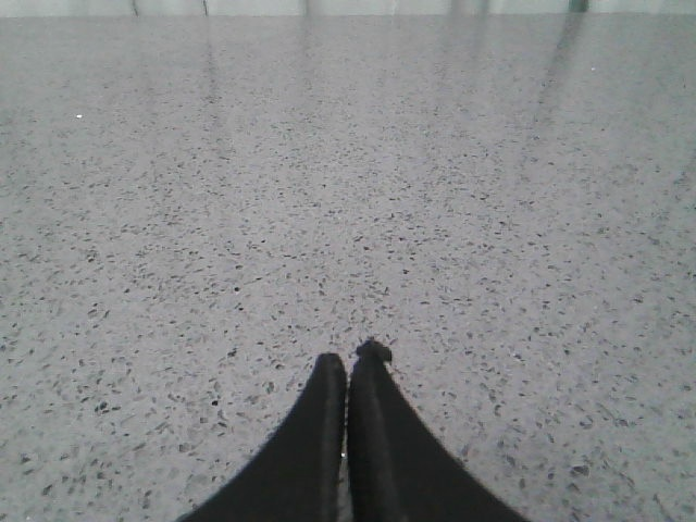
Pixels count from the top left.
**Question:** Camera-to-point (394, 353) range, in cm? No need to be exact. Just the number.
**Answer:** 18

**Question:** Which would the camera see as farther away: point (394, 182) or point (635, 249)?
**Answer:** point (394, 182)

**Question:** I need to know which of point (324, 273) and point (424, 92) is farther from the camera.
**Answer:** point (424, 92)

**Question:** I want to know how far point (612, 431) is from the camera. In cm, please. No need to be exact. Just the number.
**Answer:** 15

